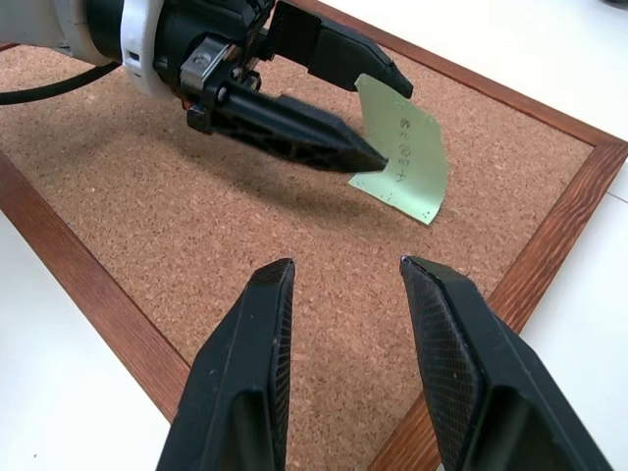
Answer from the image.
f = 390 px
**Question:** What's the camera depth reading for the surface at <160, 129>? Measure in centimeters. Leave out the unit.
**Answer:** 23.3

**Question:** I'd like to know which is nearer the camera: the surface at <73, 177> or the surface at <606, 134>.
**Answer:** surface at <73, 177>

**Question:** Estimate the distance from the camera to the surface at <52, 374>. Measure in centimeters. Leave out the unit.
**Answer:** 15.4

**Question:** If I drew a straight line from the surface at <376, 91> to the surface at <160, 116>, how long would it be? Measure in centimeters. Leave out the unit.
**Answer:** 14.0

